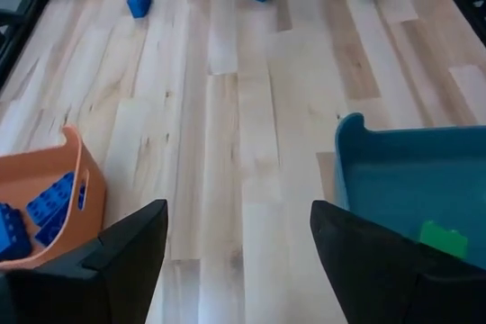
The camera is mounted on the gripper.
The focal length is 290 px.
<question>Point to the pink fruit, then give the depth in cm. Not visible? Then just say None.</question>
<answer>None</answer>
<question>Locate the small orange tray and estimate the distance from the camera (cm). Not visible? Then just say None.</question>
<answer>(14, 171), 36.1 cm</answer>
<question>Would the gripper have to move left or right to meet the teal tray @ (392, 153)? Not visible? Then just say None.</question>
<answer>My answer: right.</answer>
